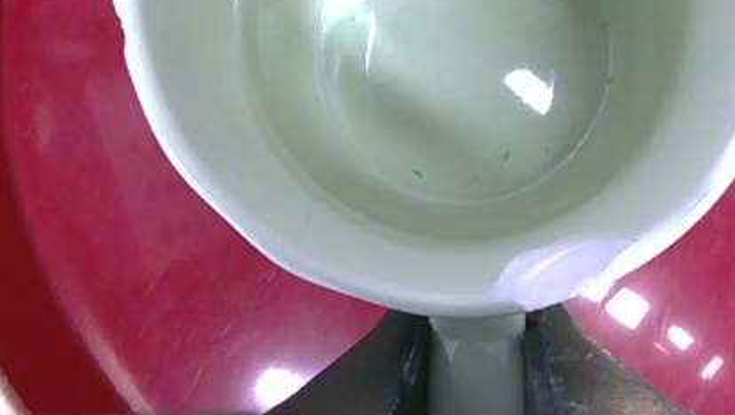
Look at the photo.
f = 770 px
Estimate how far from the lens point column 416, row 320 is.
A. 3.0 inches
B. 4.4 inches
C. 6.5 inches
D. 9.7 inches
B. 4.4 inches
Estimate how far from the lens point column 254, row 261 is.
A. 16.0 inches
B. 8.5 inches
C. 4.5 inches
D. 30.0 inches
B. 8.5 inches
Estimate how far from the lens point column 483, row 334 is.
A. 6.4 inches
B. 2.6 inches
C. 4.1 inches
C. 4.1 inches
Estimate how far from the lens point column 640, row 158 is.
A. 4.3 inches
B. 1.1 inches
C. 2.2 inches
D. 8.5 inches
A. 4.3 inches
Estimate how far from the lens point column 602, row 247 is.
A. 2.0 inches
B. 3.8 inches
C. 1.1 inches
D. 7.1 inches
B. 3.8 inches
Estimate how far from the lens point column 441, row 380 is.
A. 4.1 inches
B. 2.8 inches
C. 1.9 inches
A. 4.1 inches
